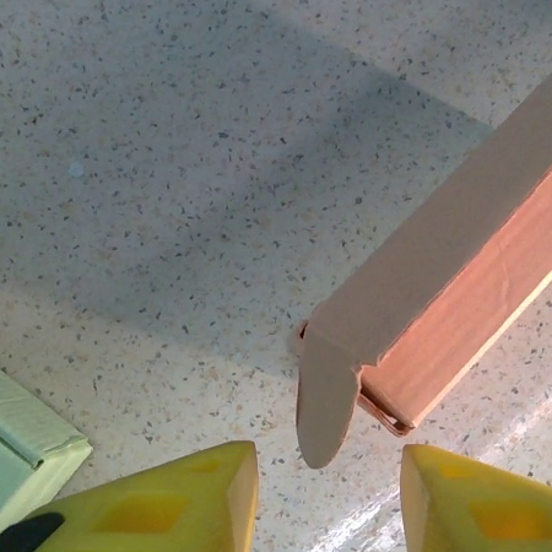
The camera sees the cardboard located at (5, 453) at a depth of 174 mm.
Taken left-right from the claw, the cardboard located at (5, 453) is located 119 mm left.
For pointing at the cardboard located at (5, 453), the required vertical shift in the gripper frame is down.
